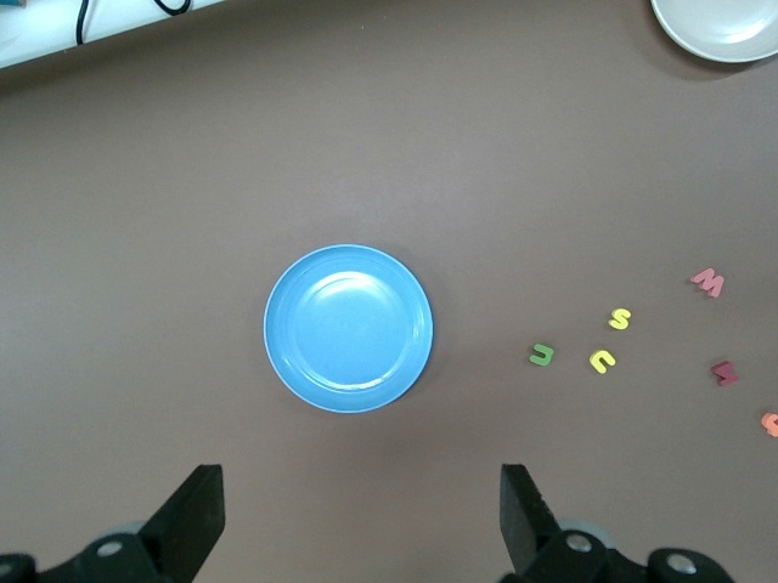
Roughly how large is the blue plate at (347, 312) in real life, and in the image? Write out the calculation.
True size ≈ 19.7 cm
Opposite edges: (348, 244), (348, 412)
Size in pixels = 412 - 244 = 168 px
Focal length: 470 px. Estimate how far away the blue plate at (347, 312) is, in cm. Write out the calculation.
Distance = focal length · true size / size in pixels = 470 · 19.7 / 168 = 55.1 cm
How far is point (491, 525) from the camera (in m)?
0.58
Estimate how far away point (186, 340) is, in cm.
58.4
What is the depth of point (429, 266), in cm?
56.5
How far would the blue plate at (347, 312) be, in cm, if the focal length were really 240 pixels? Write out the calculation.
Distance = focal length · true size / size in pixels = 240 · 19.7 / 168 = 28.1 cm
